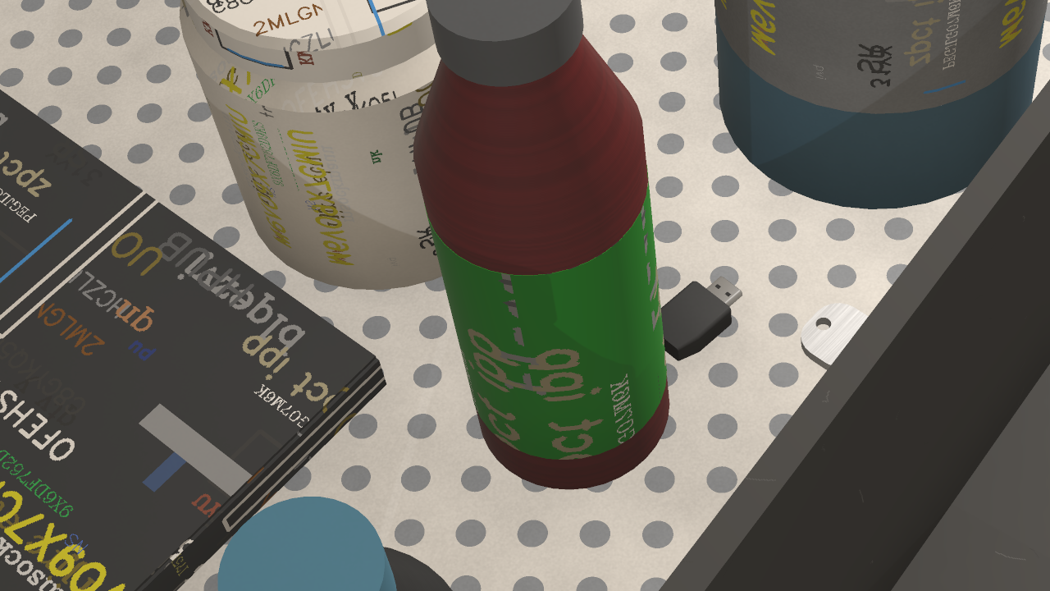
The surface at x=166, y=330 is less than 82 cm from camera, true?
yep
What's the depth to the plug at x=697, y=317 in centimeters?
about 50.6 cm
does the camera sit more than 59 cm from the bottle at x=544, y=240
nope
